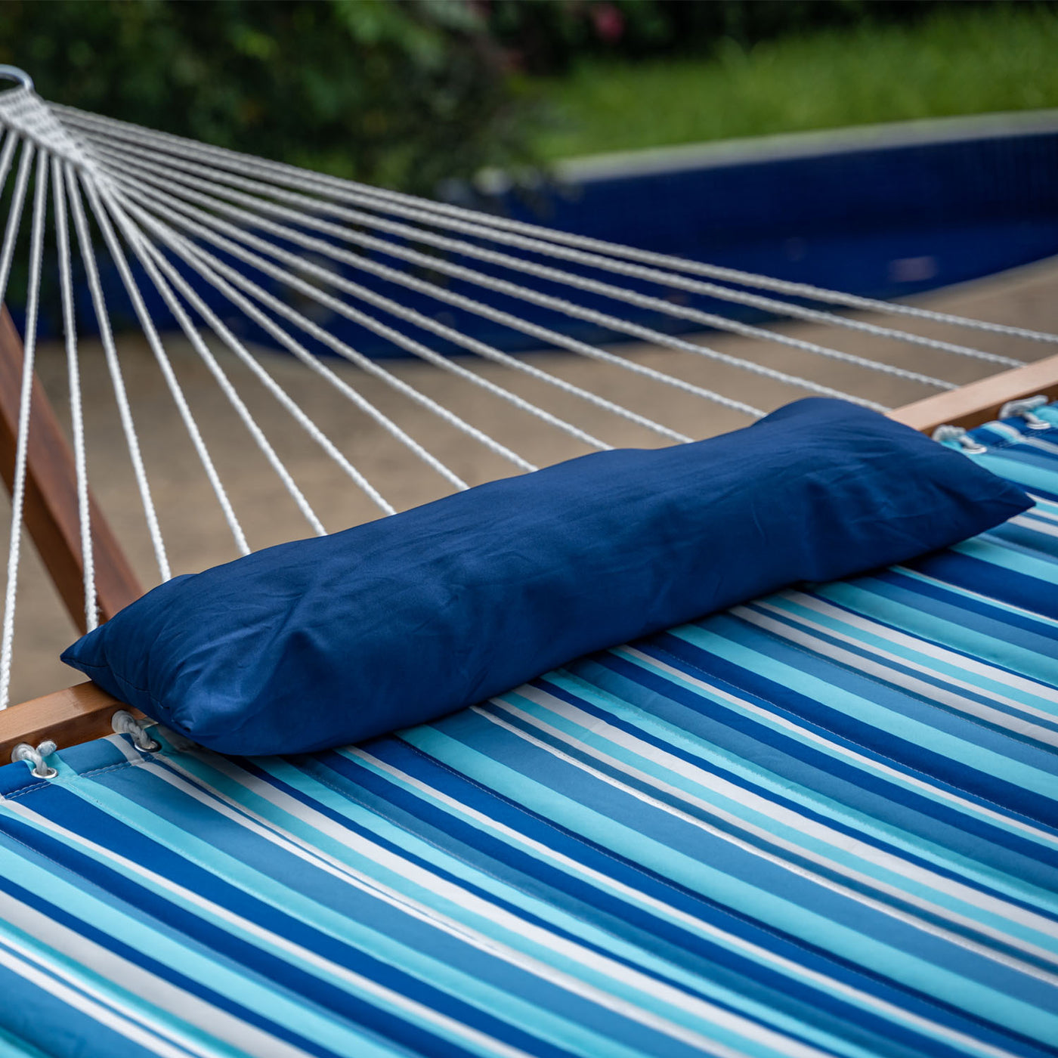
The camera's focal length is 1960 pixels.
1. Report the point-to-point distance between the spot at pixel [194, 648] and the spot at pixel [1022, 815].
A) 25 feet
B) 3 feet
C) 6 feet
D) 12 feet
B
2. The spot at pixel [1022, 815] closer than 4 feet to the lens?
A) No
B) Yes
A
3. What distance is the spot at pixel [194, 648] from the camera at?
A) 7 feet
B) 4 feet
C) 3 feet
A
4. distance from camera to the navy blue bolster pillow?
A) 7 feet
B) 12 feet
A
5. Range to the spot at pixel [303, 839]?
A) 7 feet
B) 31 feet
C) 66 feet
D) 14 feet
A
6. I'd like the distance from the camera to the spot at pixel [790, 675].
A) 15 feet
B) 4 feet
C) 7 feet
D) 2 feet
C
